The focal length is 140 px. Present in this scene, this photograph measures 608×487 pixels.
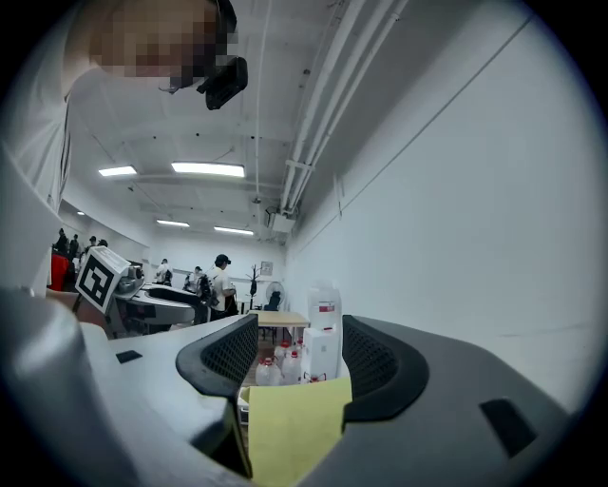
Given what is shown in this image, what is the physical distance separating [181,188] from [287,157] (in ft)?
9.484

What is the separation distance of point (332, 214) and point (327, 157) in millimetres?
1248

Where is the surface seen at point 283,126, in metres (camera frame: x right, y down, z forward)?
(-0.315, -1.896, 1.933)

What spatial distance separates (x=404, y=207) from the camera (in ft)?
2.592

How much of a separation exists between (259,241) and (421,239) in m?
5.142

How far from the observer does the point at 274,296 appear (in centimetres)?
384.5

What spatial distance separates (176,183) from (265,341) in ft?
13.919

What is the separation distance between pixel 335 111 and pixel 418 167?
101.0cm

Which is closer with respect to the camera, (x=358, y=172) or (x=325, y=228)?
(x=358, y=172)

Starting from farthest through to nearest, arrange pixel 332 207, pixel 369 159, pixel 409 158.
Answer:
pixel 332 207
pixel 369 159
pixel 409 158

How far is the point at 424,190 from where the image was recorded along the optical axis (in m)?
0.650

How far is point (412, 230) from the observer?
0.718 m

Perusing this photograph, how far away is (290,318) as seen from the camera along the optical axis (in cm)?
228.2

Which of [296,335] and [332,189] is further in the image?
[296,335]

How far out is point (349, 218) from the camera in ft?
4.761

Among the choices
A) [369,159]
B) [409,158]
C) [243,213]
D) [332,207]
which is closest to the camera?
[409,158]

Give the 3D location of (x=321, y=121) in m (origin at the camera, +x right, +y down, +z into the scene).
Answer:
(0.182, -1.202, 1.159)

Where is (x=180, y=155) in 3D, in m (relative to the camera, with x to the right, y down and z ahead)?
(-2.602, -1.859, 2.194)

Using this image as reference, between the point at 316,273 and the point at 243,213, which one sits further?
the point at 243,213

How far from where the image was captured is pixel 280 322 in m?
1.935

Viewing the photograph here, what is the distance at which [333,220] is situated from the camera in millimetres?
1791

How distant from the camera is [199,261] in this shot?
441.9 centimetres

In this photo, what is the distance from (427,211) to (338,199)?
1156 millimetres
